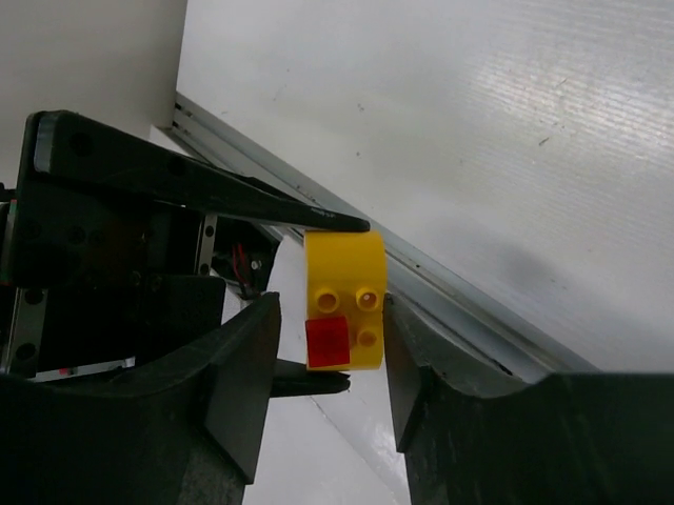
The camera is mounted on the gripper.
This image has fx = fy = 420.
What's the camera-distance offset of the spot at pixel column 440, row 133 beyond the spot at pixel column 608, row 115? Approx. 0.078m
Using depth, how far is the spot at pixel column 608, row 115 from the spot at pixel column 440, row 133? Approx. 0.111m
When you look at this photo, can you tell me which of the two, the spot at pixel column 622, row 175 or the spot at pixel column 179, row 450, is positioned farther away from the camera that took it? The spot at pixel column 622, row 175
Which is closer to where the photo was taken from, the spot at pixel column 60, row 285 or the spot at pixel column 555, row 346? The spot at pixel column 60, row 285
